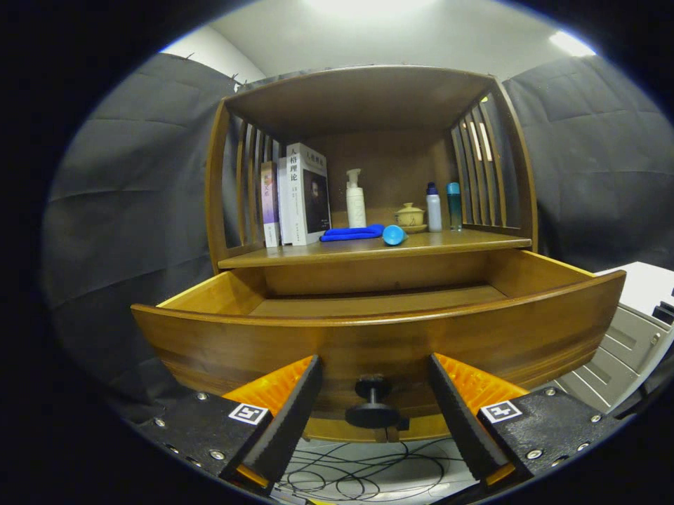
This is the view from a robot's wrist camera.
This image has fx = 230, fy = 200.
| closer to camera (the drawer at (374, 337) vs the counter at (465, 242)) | drawer |
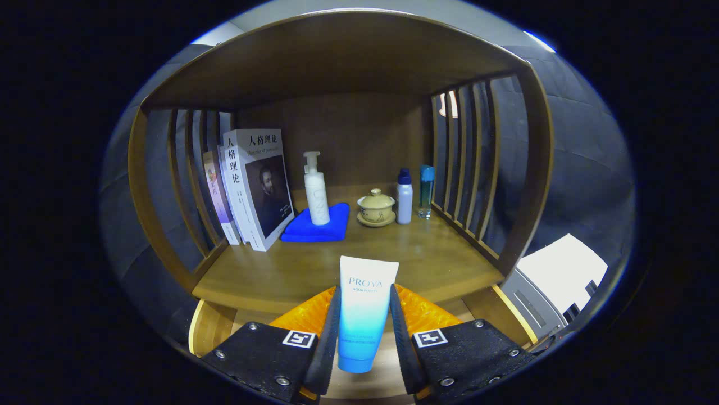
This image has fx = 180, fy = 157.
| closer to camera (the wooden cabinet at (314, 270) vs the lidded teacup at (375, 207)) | wooden cabinet |
